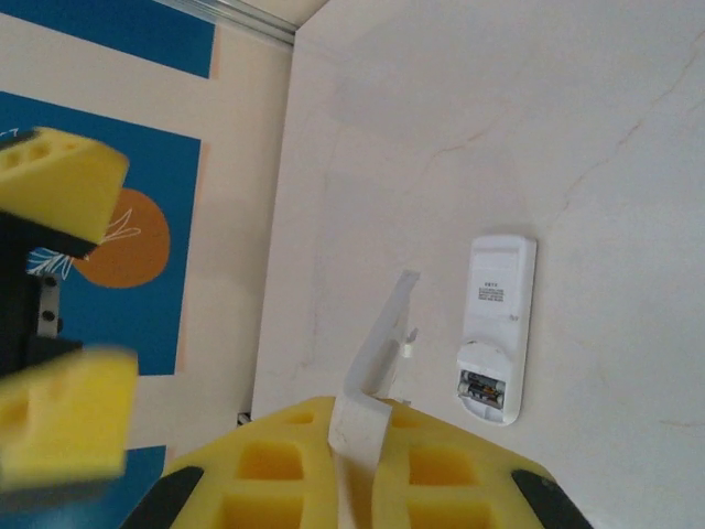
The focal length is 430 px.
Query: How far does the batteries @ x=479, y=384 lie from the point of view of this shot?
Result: 33.9 centimetres
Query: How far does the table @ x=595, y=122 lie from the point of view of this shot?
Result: 29.6 centimetres
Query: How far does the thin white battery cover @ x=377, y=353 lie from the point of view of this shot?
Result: 8.5 centimetres
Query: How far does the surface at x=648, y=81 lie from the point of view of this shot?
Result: 27.1 centimetres
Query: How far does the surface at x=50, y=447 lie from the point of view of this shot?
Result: 11.7 centimetres
